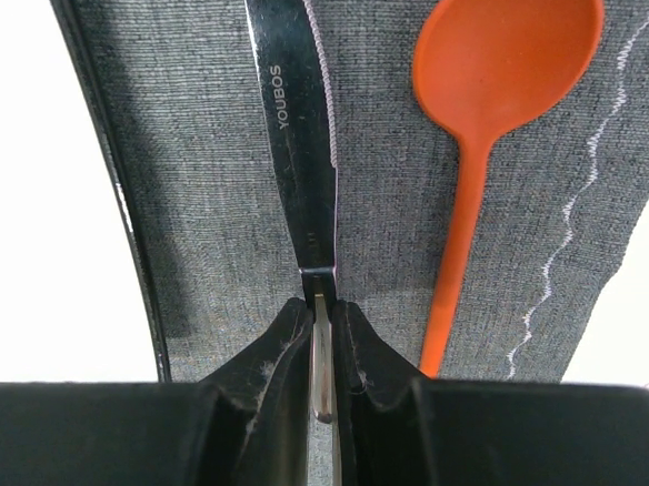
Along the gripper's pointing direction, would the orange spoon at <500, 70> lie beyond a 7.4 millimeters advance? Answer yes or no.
yes
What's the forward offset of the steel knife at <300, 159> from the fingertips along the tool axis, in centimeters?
about 0.6 centimeters
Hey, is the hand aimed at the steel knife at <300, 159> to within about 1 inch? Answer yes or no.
no
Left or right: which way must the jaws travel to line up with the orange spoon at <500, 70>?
right
